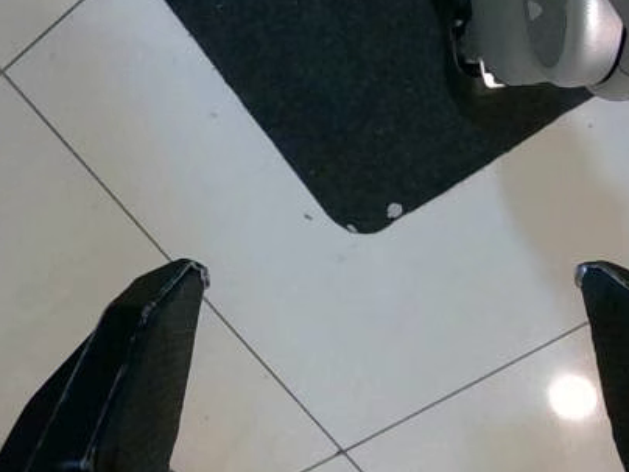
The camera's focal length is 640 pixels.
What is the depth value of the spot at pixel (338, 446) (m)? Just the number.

0.870

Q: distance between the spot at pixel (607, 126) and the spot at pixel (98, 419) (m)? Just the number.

0.644

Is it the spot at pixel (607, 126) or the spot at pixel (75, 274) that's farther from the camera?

spot at pixel (75, 274)

